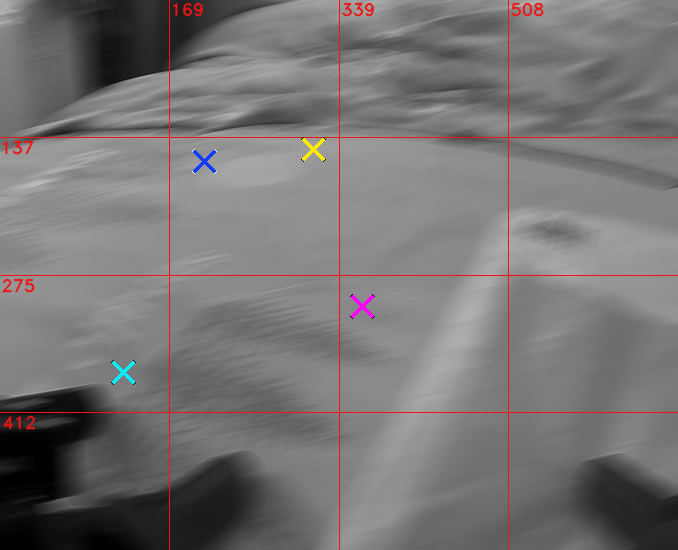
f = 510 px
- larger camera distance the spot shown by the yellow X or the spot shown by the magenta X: the spot shown by the yellow X
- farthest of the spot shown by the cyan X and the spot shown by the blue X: the spot shown by the blue X
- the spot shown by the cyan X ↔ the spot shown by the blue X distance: 0.305 metres
